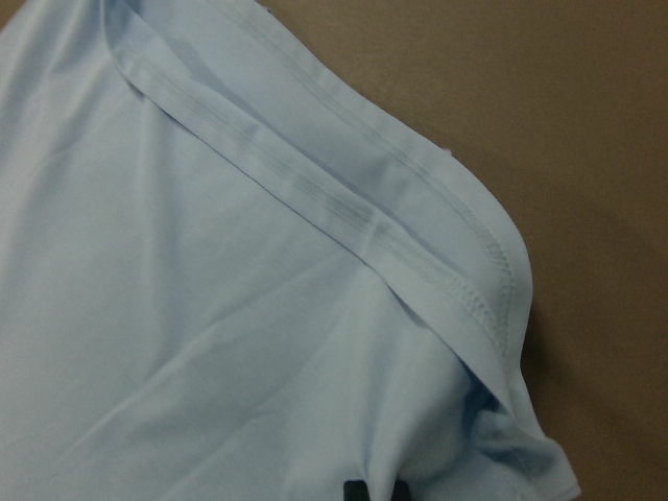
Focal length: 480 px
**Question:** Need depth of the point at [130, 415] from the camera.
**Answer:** 26.4 centimeters

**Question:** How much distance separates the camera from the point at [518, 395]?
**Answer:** 20.4 centimeters

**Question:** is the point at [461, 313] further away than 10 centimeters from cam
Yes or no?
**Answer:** yes

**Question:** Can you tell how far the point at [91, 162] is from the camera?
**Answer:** 32.8 centimeters

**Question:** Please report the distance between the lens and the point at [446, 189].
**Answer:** 24.7 centimeters

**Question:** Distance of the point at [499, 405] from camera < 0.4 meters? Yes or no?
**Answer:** yes

